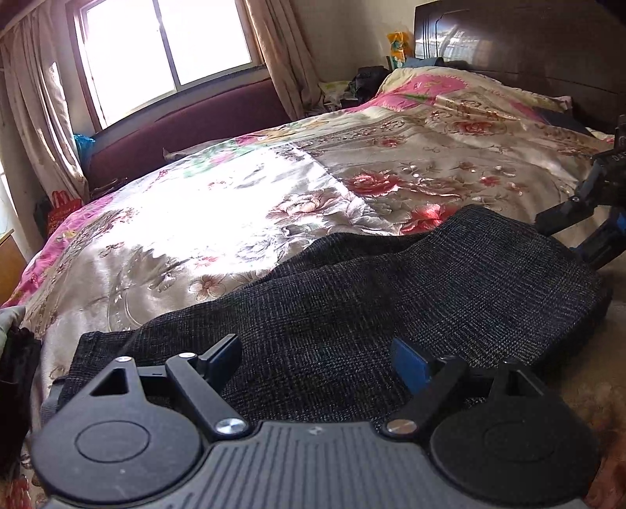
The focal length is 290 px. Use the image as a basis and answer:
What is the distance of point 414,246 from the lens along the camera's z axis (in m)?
0.24

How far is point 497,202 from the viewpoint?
0.32 m

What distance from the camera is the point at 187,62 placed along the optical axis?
1745mm

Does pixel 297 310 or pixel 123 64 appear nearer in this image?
pixel 297 310

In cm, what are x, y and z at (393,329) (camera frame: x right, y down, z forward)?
(4.7, 3.5, 16.9)

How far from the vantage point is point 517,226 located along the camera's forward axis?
19.3cm

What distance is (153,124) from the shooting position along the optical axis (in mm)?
1726

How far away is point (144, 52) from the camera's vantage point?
1.55 m

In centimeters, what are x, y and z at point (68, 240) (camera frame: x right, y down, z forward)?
(-77.7, -9.9, 67.2)

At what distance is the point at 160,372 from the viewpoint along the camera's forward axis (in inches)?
3.33

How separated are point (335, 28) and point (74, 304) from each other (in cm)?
255.4

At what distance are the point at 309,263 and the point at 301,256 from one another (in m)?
0.01

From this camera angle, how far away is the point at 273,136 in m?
0.97

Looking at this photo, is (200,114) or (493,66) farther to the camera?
(200,114)

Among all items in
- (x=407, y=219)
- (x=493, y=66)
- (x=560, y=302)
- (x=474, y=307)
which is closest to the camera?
(x=560, y=302)

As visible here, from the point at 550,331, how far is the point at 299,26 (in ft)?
8.28

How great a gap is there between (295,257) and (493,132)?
2.230 ft

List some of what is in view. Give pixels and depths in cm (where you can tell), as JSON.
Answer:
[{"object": "dark wooden headboard", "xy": [528, 51]}, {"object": "maroon padded bench", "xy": [188, 129], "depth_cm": 180.9}, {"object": "shiny floral satin bedspread", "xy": [235, 219], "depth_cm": 42.6}, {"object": "dark charcoal woven pants", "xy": [352, 302], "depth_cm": 19.0}, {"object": "bright window", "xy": [164, 43]}]
